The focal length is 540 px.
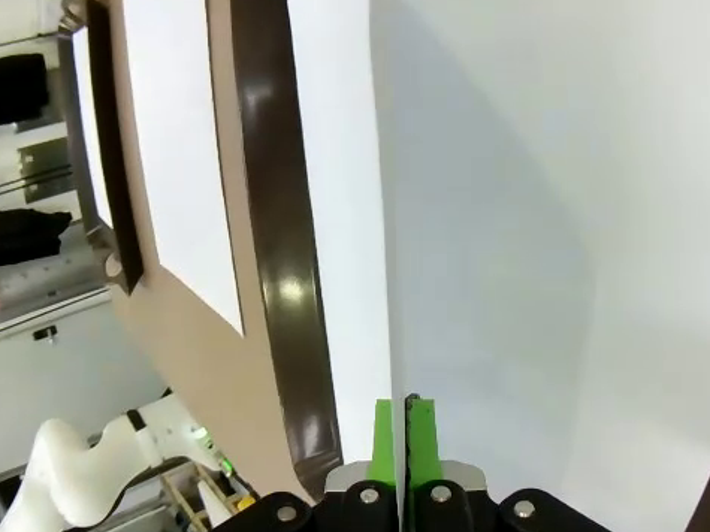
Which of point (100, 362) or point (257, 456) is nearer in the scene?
point (257, 456)

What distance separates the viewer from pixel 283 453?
457 mm

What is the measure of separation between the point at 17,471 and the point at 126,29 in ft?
17.188

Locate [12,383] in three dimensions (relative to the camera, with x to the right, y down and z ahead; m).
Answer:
(-3.076, 1.024, 4.063)

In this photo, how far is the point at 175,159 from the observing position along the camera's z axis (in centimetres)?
44.5

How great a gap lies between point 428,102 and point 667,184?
0.093m

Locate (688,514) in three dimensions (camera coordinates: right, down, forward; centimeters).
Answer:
(11.1, 8.5, 14.4)

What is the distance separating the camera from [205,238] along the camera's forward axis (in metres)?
0.437

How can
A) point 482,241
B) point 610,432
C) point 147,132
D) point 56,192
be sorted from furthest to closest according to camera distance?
point 56,192
point 147,132
point 482,241
point 610,432

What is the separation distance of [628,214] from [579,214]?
0.056 ft

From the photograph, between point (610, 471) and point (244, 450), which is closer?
point (610, 471)

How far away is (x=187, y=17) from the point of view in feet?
1.158

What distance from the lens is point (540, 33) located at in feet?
0.469

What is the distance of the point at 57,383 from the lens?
170.71 inches

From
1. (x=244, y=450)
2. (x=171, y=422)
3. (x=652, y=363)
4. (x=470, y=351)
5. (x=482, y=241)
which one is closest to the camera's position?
(x=652, y=363)

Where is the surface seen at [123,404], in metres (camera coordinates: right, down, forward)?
(-2.242, 1.309, 4.748)

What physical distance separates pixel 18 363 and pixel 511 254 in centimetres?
501.6

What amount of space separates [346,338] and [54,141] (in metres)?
4.420

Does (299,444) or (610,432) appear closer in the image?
(610,432)

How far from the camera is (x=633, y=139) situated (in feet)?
0.427

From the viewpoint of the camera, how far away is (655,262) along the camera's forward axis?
13.5cm

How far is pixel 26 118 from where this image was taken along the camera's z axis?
3418 mm

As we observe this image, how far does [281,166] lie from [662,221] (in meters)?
0.194
